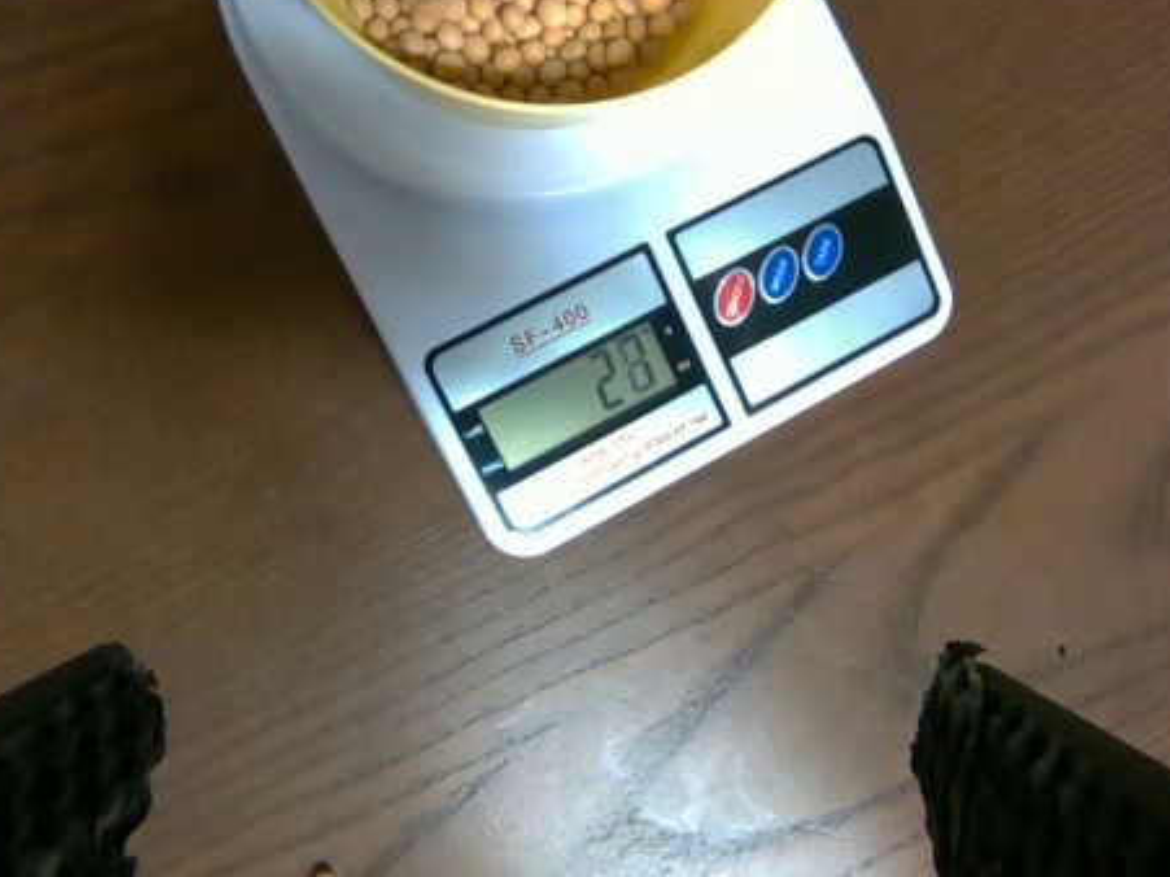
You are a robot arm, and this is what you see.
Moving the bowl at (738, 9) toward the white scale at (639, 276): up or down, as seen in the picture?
down
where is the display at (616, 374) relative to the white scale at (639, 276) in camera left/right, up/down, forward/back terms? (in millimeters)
6 to the left, then 26 down, then 1 forward
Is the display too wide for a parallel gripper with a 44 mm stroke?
No
